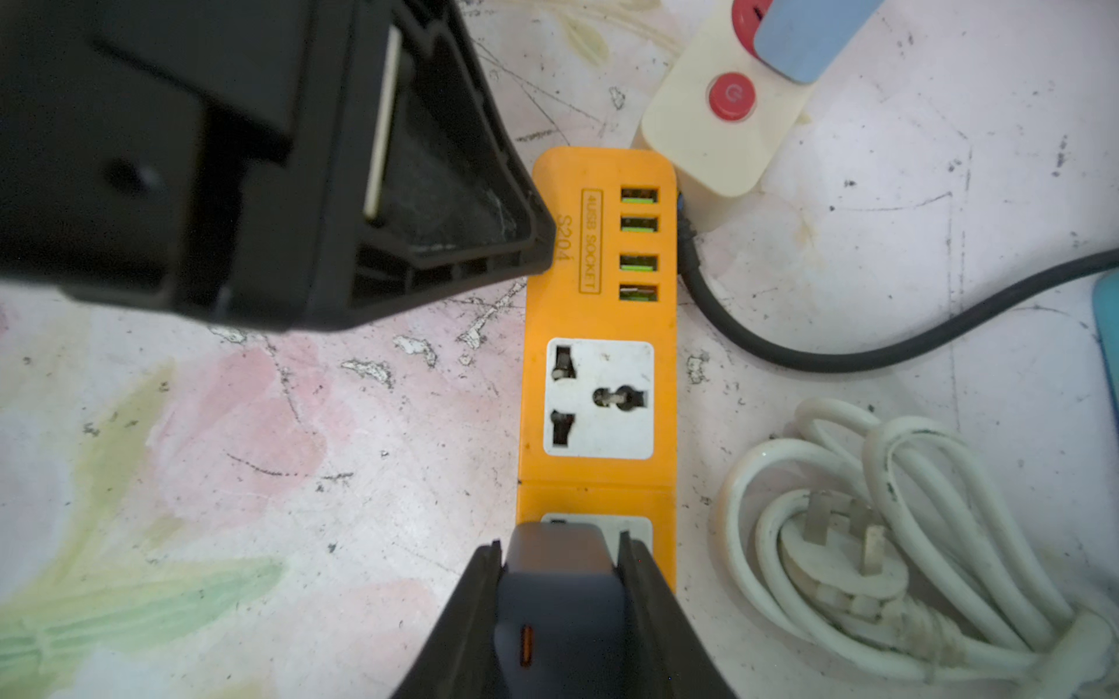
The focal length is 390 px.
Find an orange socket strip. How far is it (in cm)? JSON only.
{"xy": [600, 314], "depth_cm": 12.5}
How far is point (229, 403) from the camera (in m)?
0.148
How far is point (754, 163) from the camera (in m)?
0.134
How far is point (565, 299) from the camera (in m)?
0.125
